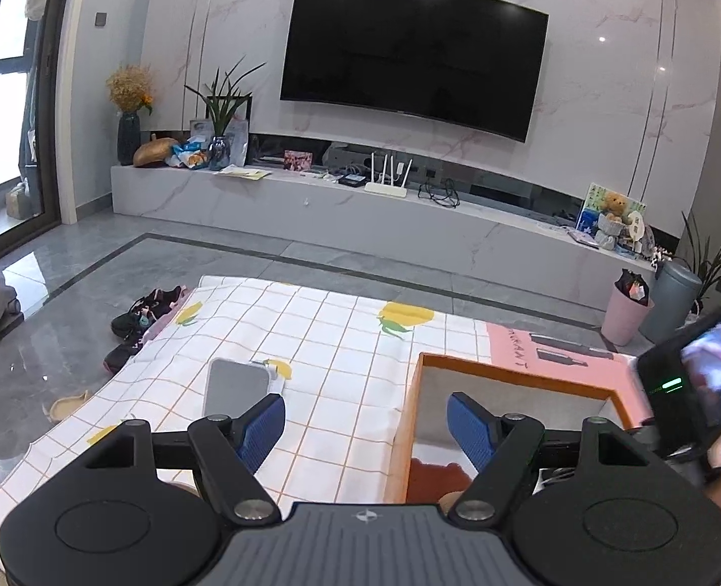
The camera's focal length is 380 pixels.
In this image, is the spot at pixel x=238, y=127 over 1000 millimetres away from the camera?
yes
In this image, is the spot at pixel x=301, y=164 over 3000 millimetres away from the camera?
no
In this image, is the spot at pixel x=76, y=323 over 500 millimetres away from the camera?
yes
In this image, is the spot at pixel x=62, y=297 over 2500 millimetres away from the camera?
no
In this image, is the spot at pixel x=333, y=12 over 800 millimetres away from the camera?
yes
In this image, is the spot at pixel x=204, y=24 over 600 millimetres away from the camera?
yes
